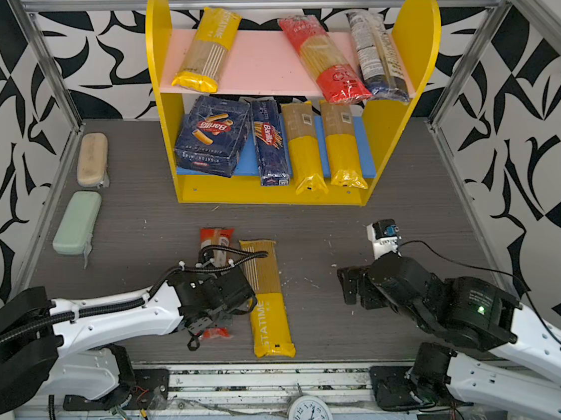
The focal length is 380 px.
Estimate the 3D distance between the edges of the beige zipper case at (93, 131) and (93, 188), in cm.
18.1
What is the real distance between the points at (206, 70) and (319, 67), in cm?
21.4
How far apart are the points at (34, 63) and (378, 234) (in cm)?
99.2
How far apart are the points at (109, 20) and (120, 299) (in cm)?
76.9
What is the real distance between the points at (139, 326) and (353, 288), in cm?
35.7
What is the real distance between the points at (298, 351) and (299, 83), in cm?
55.2
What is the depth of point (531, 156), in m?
0.875
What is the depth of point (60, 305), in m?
0.459
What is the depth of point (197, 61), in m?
0.724
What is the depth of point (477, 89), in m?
1.071
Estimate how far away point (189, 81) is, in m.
0.694
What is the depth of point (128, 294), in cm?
52.1
